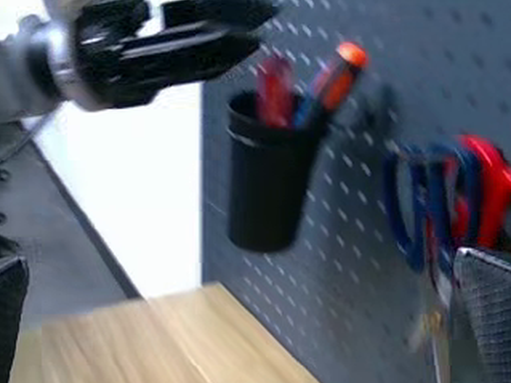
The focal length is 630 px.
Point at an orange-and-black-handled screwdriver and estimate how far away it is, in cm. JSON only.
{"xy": [332, 85], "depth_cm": 43.9}
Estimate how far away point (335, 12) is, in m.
0.493
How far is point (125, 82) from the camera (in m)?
0.397
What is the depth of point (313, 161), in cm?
46.7
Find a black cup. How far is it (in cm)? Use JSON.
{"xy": [271, 157], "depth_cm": 45.7}
